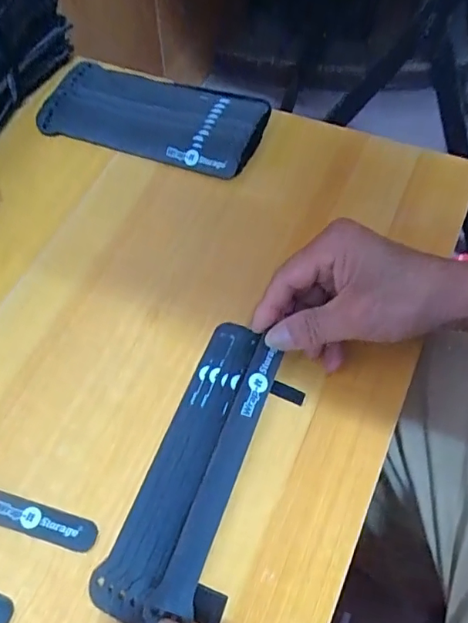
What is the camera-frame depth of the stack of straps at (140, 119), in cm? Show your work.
Edges: (52, 93), (259, 143)
True size across the line of sight ≈ 19.4 cm
Size in the image = √((259 − 52)² + (143 − 93)²) = 213 px
Focal length ≈ 500 px
Distance = focal length × true size / size in the image = 500 × 19.4 / 213 = 45.5 cm
